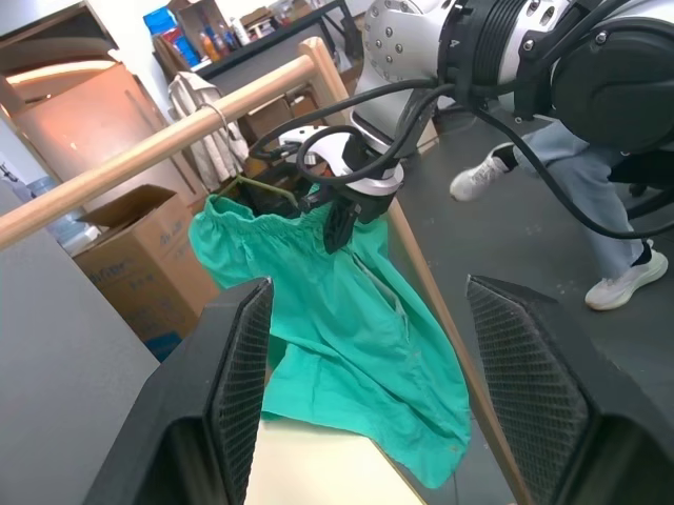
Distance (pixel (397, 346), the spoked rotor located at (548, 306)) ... Not in the image.
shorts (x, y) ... (337, 337)
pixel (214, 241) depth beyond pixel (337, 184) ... 5 centimeters.
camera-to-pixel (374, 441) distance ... 35 centimeters.
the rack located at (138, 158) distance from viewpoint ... 42 centimeters.
